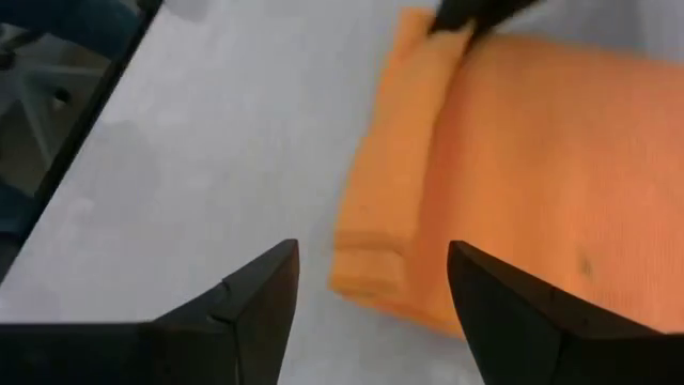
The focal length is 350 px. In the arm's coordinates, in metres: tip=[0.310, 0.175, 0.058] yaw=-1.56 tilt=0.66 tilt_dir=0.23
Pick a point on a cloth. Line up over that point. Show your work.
Cloth: at (368, 289)
Spot straight below the gripper: (383, 262)
Error right in the image ≈ -0.006 m
Error up in the image ≈ -0.011 m
Image right, in the arm's axes = (cos(yaw), sin(yaw)) = (cos(-1.56), sin(-1.56)) = (0.011, -1.000)
Image up, in the arm's axes = (-sin(yaw), cos(yaw)) = (1.000, 0.011)
Move = error right × image right + error up × image up = -0.006 × (0.011, -1.000) + (-0.011) × (1.000, 0.011) = (-0.011, 0.006) m
Goal = tip + move = (0.310, 0.175) + (-0.011, 0.006) = (0.299, 0.181) m
Distance to move = √((-0.011)² + 0.006²) = 0.013 m
Already lined up (within 0.02 m)? 0.013 < 0.02, so yes
